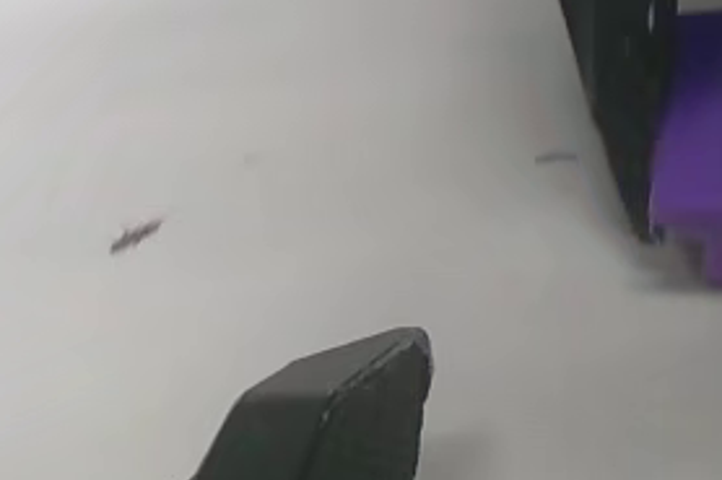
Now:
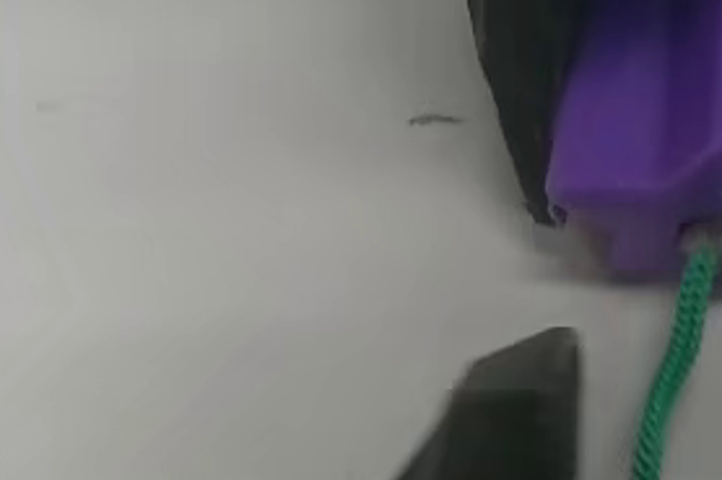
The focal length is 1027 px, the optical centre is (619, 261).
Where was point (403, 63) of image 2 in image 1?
[525, 116]
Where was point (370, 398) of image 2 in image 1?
[510, 378]
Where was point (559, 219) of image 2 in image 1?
[658, 237]
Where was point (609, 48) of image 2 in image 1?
[690, 93]
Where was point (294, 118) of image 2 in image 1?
[440, 163]
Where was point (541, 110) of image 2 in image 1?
[638, 144]
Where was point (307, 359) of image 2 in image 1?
[460, 350]
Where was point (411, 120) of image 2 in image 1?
[534, 161]
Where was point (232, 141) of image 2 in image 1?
[392, 184]
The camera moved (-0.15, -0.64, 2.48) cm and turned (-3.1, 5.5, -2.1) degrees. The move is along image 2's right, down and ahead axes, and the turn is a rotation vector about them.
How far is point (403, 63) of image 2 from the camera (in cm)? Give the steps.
In image 1: (525, 116)
Lens distortion: small
With the camera's turn undone = (525, 116) rotated by (3.1, -5.5, 2.1) degrees = (430, 51)
Disparity in x = 430 - 403 = 27 px
Pixels from centre = 430 - 619 = -189 px
Depth = (focal length * move right - pixels from centre * move ahead) / disparity = (1027 * (-0.15) - (-189) * 2.48) / 27 = (-154.05 - (-468.72)) / 27 = 314.67 / 27 = 11.7 cm
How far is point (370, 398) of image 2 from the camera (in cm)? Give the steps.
In image 1: (510, 378)
Lens distortion: small
With the camera's turn undone = (510, 378) rotated by (3.1, -5.5, 2.1) degrees = (406, 317)
Disparity in y = 317 - 398 = -81 px
Pixels from centre = 317 - 261 = 56 px
Depth = (focal length * move down - pixels from centre * move ahead) / disparity = (1027 * (-0.64) - 56 * 2.48) / (-81) = (-657.28 - 138.88) / (-81) = -796.16 / (-81) = 9.8 cm
